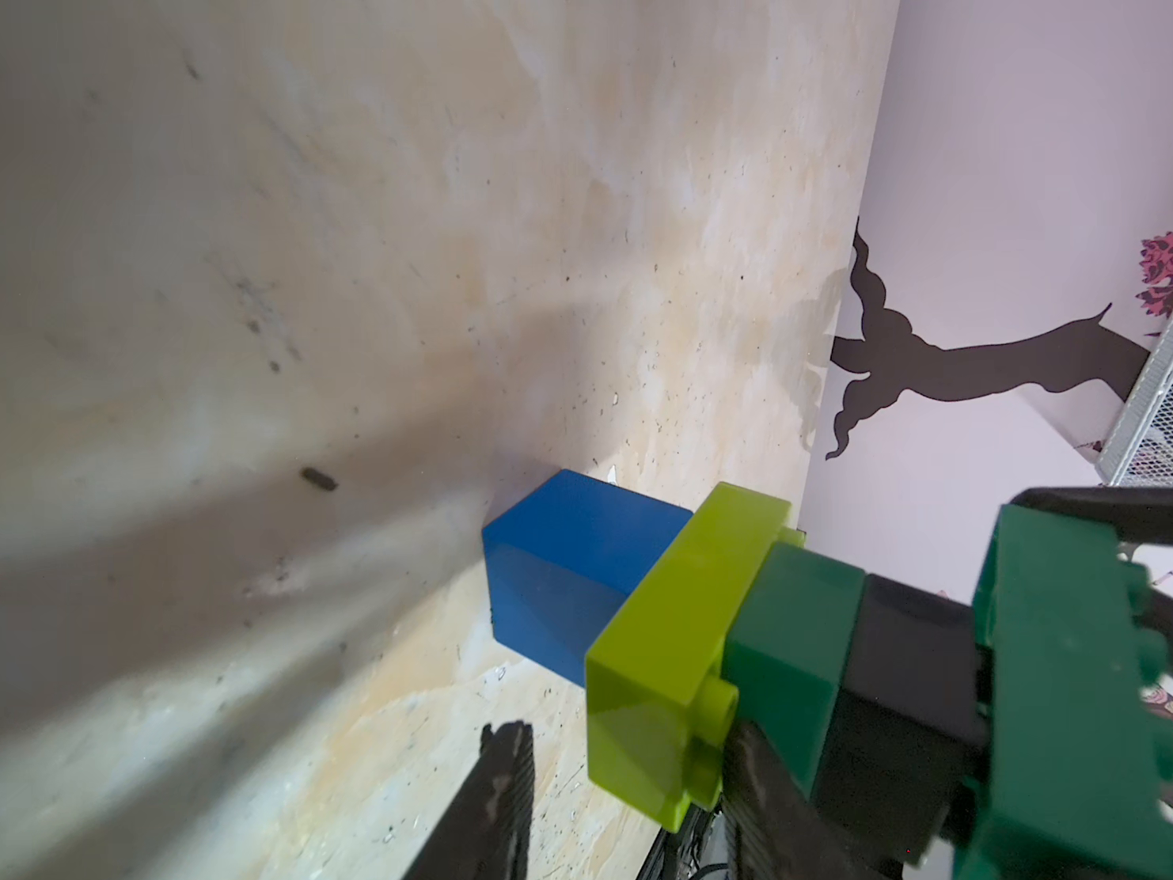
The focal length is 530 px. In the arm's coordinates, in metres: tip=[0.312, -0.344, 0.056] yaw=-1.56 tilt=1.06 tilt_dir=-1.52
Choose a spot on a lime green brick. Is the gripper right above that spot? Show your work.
Lime green brick: at (658, 695)
Spot straight below the gripper: (620, 754)
Error right in the image ≈ 0.000 m
Error up in the image ≈ 0.018 m
Image right, in the arm's axes = (cos(yaw), sin(yaw)) = (cos(-1.56), sin(-1.56)) = (0.011, -1.000)
Image up, in the arm's axes = (-sin(yaw), cos(yaw)) = (1.000, 0.011)
Move = error right × image right + error up × image up = 0.000 × (0.011, -1.000) + 0.018 × (1.000, 0.011) = (0.018, 0.000) m
Target = tip + move = (0.312, -0.344) + (0.018, 0.000) = (0.330, -0.344) m
Distance to move = √(0.018² + 0.000²) = 0.018 m
Lined up (within 0.02 m)? 0.018 < 0.02, so yes
